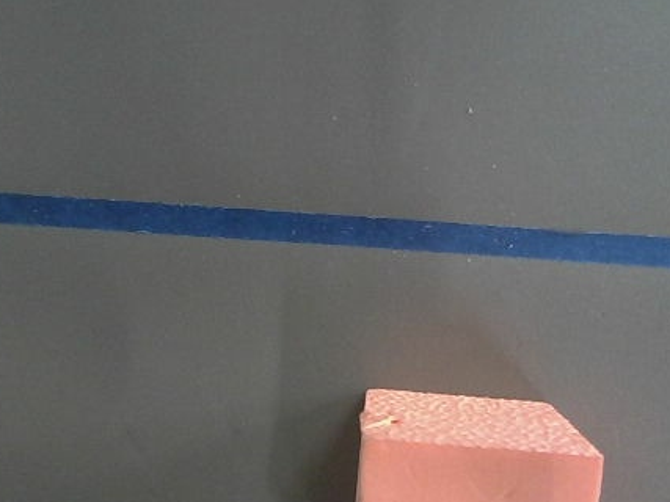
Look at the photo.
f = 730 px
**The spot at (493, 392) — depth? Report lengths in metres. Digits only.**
0.233

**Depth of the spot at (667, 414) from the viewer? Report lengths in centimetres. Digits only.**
23.0

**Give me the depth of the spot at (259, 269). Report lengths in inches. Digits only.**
9.4

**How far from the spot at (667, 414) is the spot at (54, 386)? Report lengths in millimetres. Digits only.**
200

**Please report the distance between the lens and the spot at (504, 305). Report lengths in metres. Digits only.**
0.233

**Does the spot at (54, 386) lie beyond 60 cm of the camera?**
No

